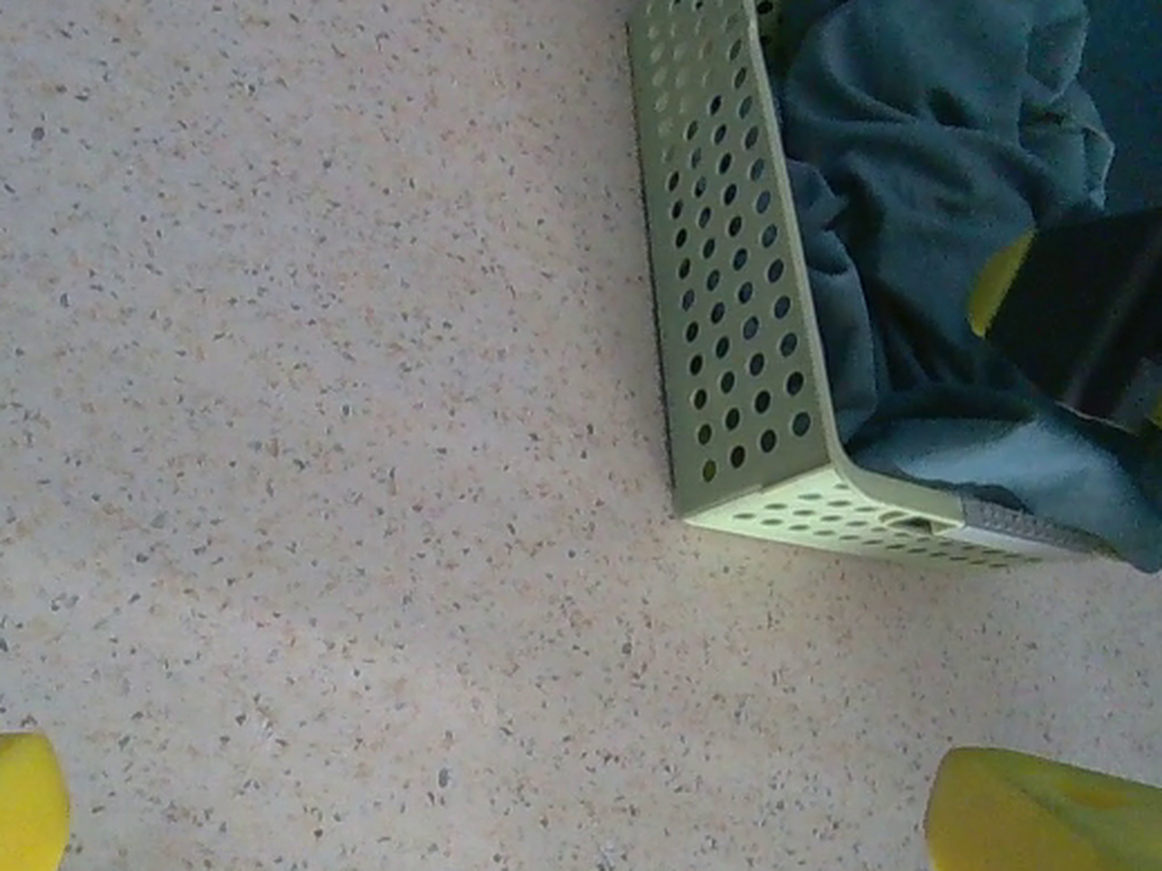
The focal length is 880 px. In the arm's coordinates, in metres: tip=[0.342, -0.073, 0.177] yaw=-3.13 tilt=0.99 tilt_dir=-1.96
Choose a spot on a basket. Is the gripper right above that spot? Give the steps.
Basket: at (762, 469)
Where the gripper would land: (172, 819)
Gap right in the picture ≈ 0.168 m
Gap up in the picture ≈ 0.114 m
Picture right, in the arm's axes = (cos(yaw), sin(yaw)) = (cos(-3.13), sin(-3.13)) = (-1.000, -0.012)
Picture up, in the arm's axes = (-sin(yaw), cos(yaw)) = (0.012, -1.000)
Move = gap right · picture right + gap up · picture up = 0.168 · (-1.000, -0.012) + 0.114 · (0.012, -1.000) = (-0.167, -0.116) m
New position = tip + move = (0.342, -0.073) + (-0.167, -0.116) = (0.175, -0.189) m
Distance to move = √((-0.167)² + (-0.116)²) = 0.203 m
Lined up (within 0.02 m)? 0.203 ≥ 0.02, so no
